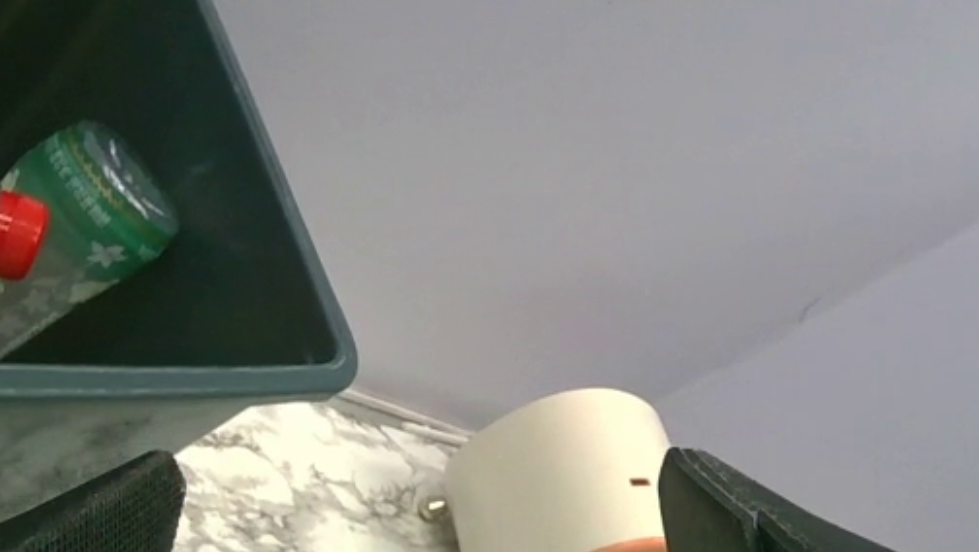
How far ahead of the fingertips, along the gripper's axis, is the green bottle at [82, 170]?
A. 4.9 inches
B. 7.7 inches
B

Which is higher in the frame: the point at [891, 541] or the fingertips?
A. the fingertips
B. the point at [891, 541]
A

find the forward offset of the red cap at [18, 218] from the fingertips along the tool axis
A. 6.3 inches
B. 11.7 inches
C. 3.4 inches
A

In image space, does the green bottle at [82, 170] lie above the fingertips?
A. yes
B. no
A

